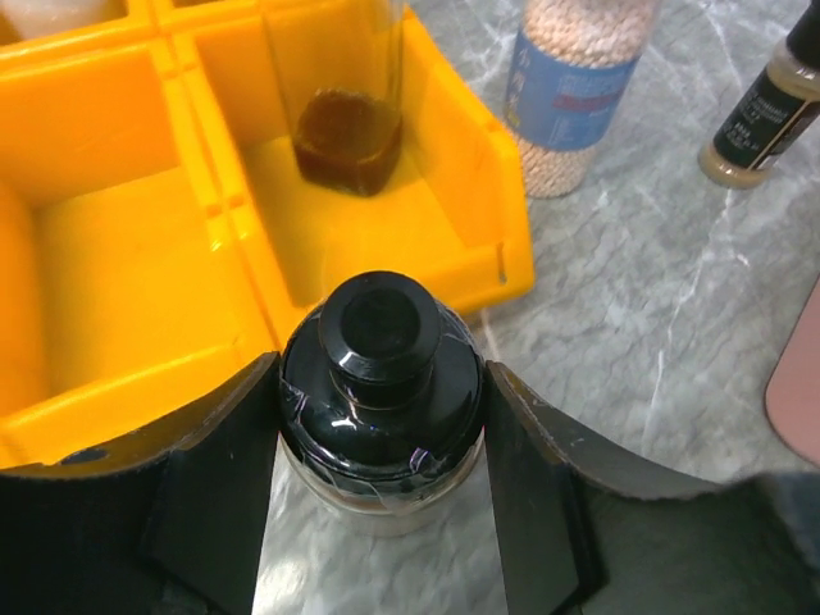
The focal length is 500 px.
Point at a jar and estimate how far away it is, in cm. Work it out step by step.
Pixel: (337, 48)
Edge pixels: (282, 98), (400, 98)
Span in the image = 400 − 282 = 118 px
Physical span ≈ 6.8 cm
Distance from the camera = focal length × physical span ÷ span in the image = 500 × 6.8 ÷ 118 = 28.8 cm
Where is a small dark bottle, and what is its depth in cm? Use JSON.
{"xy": [382, 387], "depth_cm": 10.2}
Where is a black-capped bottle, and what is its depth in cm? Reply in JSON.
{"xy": [778, 108], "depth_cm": 26.0}
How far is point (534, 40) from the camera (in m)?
0.226
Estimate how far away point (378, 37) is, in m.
0.265
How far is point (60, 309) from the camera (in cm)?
25.6
